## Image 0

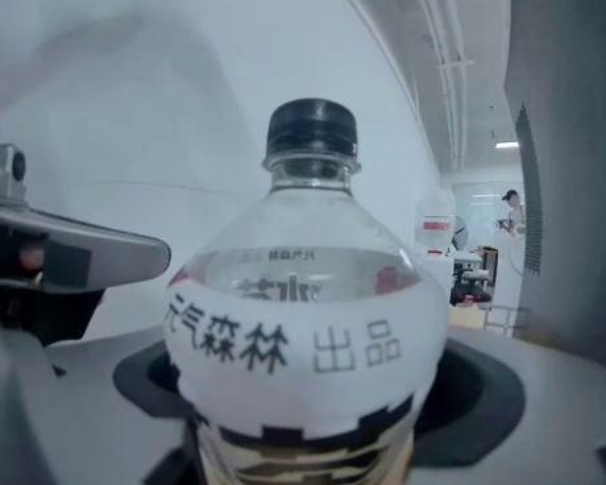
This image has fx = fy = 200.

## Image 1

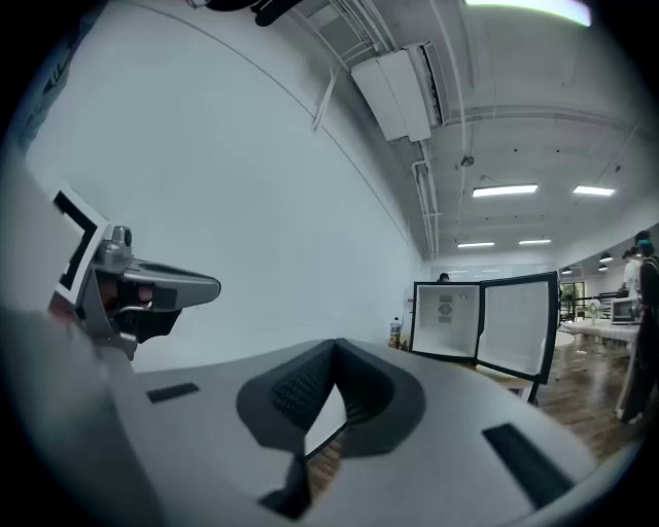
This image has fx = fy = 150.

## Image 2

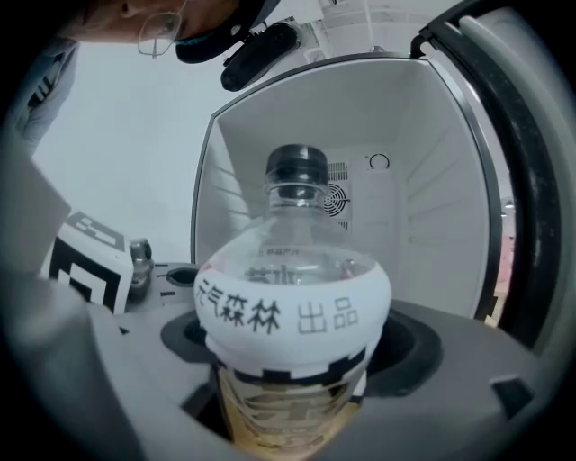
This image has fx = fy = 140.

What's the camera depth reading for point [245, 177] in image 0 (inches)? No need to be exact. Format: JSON {"estimate_in": 12}
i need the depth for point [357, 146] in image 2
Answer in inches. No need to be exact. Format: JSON {"estimate_in": 11}
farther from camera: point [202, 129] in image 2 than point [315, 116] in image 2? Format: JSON {"estimate": true}
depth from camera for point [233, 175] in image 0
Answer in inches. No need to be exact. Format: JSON {"estimate_in": 12}
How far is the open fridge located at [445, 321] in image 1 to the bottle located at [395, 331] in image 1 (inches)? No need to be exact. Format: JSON {"estimate_in": 14}
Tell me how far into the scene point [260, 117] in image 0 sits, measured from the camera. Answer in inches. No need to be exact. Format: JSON {"estimate_in": 13}
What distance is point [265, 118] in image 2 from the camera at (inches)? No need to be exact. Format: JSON {"estimate_in": 8}
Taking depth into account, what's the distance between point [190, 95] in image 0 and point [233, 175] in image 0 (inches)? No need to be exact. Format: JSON {"estimate_in": 6}
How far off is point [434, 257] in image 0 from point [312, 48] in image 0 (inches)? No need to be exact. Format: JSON {"estimate_in": 56}
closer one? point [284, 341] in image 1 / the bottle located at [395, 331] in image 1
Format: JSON {"estimate": "point [284, 341] in image 1"}
